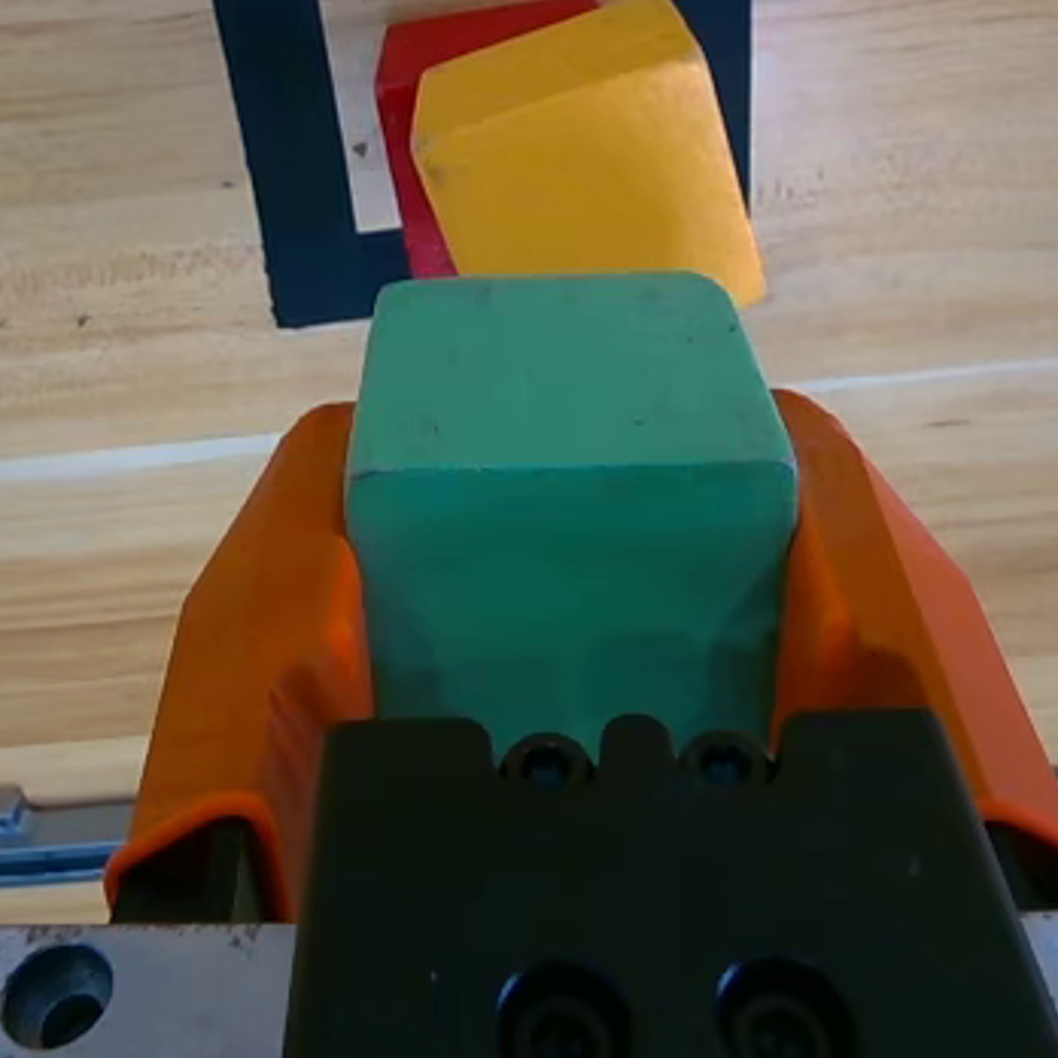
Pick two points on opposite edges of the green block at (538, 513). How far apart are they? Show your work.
True size ≈ 4.1 cm
Endpoints: (347, 518), (794, 508)
Size in the image = √((794 − 347)² + (518 − 508)²) = 447 px
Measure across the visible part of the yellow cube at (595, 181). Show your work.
True size ≈ 3.9 cm
Endpoints: (445, 232), (725, 139)
Size in the image = √((725 − 445)² + (232 − 139)²) = 295 px
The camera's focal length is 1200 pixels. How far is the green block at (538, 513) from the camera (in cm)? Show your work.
Distance from the camera = focal length × true size ÷ size in the image = 1200 × 4.1 ÷ 447 = 11.0 cm
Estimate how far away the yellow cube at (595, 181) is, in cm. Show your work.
Distance from the camera = focal length × true size ÷ size in the image = 1200 × 3.9 ÷ 295 = 15.9 cm
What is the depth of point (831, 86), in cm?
23.7
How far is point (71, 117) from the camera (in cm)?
23.7
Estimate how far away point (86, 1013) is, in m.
0.077
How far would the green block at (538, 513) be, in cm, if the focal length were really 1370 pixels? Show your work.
Distance from the camera = focal length × true size ÷ size in the image = 1370 × 4.1 ÷ 447 = 12.6 cm
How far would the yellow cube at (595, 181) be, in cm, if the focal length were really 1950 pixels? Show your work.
Distance from the camera = focal length × true size ÷ size in the image = 1950 × 3.9 ÷ 295 = 25.8 cm
